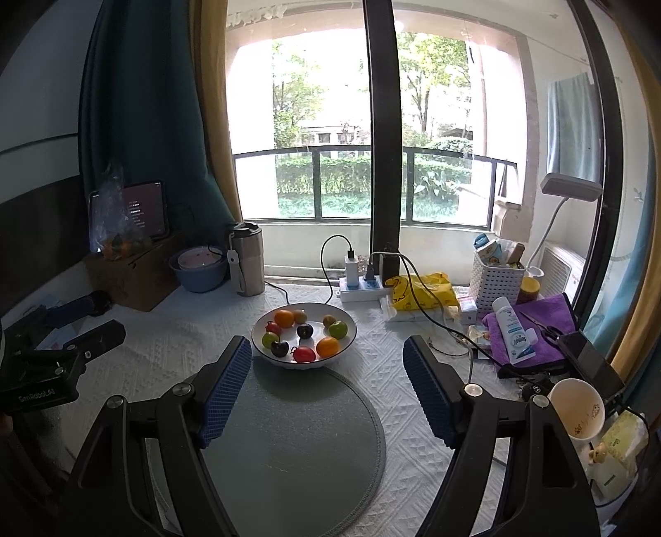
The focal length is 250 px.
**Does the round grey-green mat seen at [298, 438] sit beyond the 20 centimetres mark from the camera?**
Yep.

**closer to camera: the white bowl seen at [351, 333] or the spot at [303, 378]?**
The spot at [303, 378].

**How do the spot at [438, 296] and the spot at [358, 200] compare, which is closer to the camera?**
The spot at [438, 296].

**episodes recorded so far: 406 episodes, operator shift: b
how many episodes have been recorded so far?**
406 episodes have been recorded so far.

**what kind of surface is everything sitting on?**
a table with a white quilted cover

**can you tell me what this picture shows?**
two black gripper jaws reach toward a dish of small colorful fruits, with a flask, cables and assorted clutter around it and a big window behind.

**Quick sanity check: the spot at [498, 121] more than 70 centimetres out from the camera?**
Yep.

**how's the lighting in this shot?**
it's bright outside the window, while the indoor areas near the edges are fairly dark.

